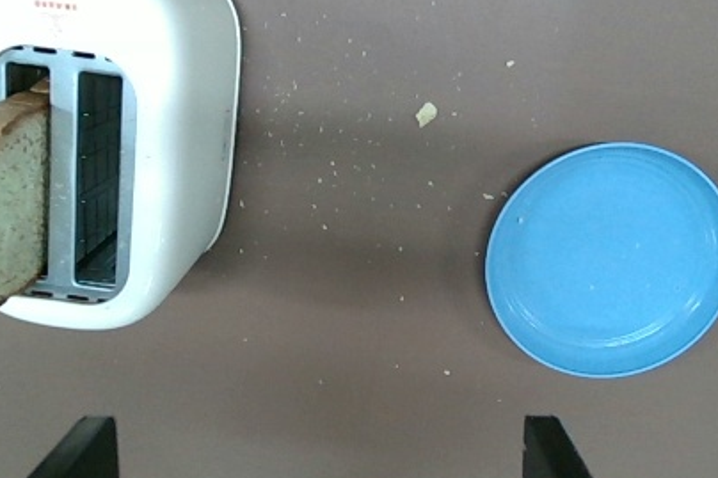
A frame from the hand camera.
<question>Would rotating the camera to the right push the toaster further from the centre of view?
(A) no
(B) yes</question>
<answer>B</answer>
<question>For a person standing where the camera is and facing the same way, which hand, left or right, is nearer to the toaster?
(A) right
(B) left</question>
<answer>B</answer>
